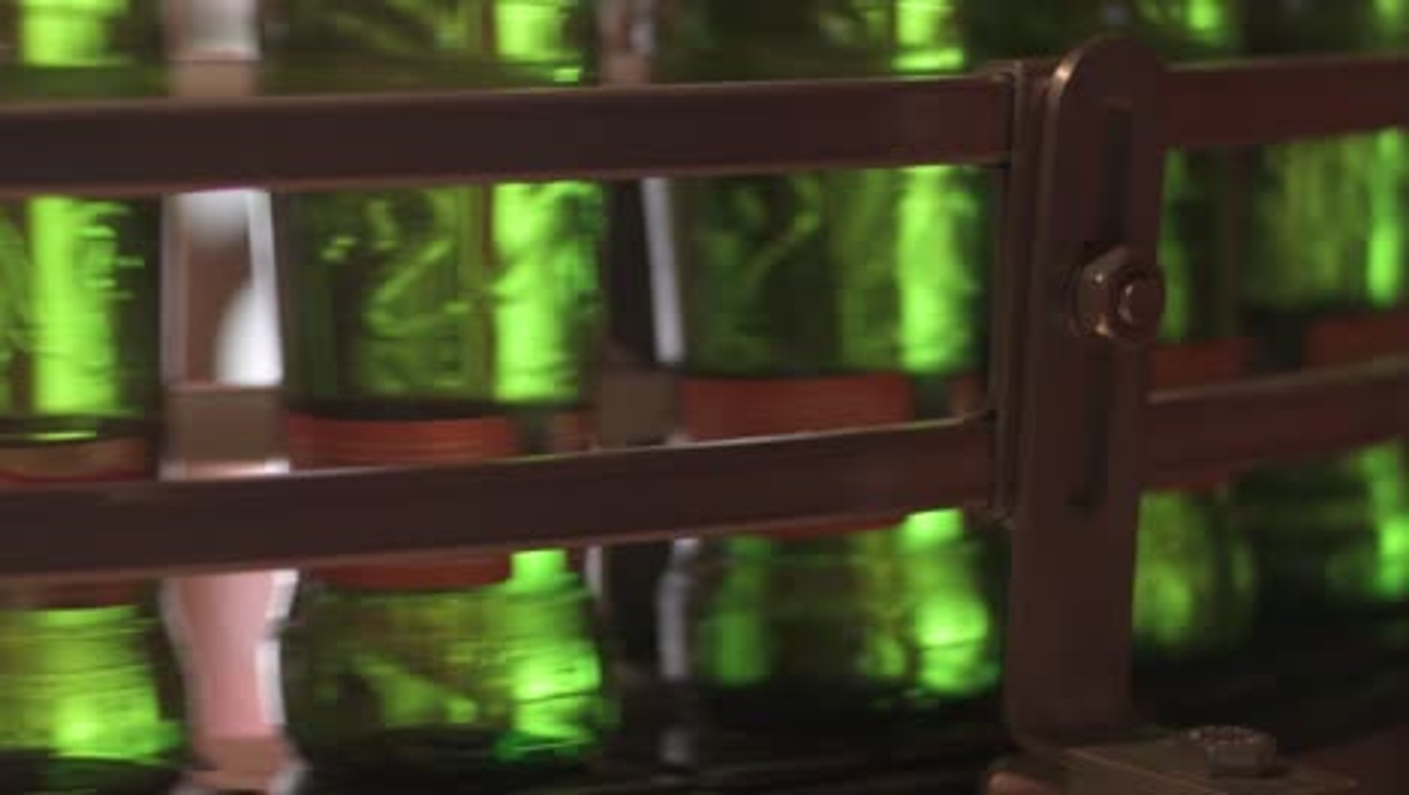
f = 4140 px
### What depth would a depth sensor at the camera report for the brown metal post?
A) 16.8 inches
B) 32.3 inches
B) 32.3 inches

### What depth would a depth sensor at the camera report for the orange neck label at x=404, y=453?
A) 111.8 inches
B) 59.8 inches
C) 32.0 inches
D) 17.1 inches
C) 32.0 inches

### What depth would a depth sensor at the camera report for the metal nut at x=1121, y=299?
A) 31.6 inches
B) 58.5 inches
A) 31.6 inches

### Compute the real length of the brown metal post.
A) 5.5 inches
B) 1.4 inches
C) 0.7 inches
D) 2.7 inches
A) 5.5 inches

### Tell me the width of the orange neck label at x=404, y=453 in the real world.
A) 1.1 inches
B) 1.9 inches
C) 3.3 inches
B) 1.9 inches

### How wide does the metal nut at x=1121, y=299 measure?
A) 1.4 inches
B) 0.7 inches
B) 0.7 inches

